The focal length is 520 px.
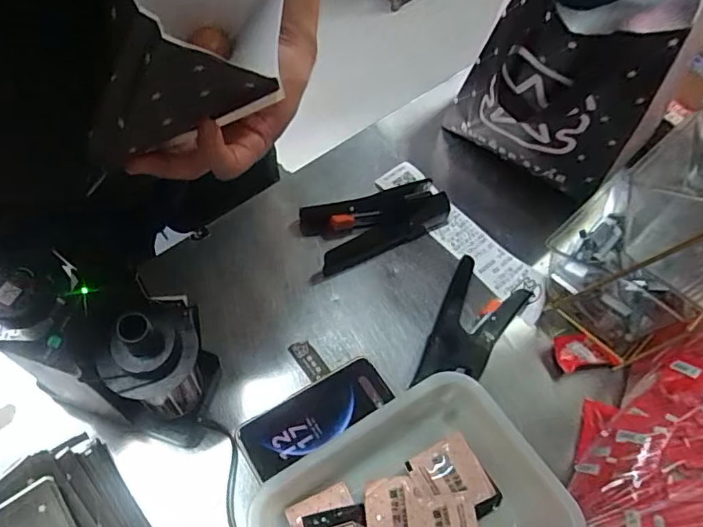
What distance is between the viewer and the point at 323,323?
0.581m

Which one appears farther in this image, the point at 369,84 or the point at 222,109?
the point at 369,84

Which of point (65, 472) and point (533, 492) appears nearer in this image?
point (65, 472)

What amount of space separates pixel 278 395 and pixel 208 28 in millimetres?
348

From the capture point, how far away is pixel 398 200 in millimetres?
649

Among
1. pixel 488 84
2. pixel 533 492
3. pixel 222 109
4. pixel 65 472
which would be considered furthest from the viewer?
pixel 488 84

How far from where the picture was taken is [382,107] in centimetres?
247.8

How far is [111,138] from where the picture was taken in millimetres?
331

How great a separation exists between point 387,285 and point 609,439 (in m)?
0.265

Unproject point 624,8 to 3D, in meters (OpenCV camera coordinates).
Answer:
(0.319, -0.301, 0.690)

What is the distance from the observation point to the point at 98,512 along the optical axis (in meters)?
0.428

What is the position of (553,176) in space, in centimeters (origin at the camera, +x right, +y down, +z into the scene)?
(23.8, -10.2, 67.1)

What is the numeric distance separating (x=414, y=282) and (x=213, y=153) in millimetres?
314

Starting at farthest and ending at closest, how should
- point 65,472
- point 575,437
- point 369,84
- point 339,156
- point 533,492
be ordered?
point 369,84 > point 339,156 > point 575,437 > point 533,492 > point 65,472

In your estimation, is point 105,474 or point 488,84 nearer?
point 105,474

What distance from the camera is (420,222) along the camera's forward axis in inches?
25.25

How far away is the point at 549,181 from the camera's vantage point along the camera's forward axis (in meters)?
0.695

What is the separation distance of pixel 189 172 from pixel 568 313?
1.433 feet

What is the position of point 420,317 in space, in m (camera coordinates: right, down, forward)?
(0.074, 0.061, 0.597)

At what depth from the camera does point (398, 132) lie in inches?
29.26

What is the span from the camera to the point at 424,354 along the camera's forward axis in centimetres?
55.6

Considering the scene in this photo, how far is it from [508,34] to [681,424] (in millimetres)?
411

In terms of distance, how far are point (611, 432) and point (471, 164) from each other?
0.379 meters
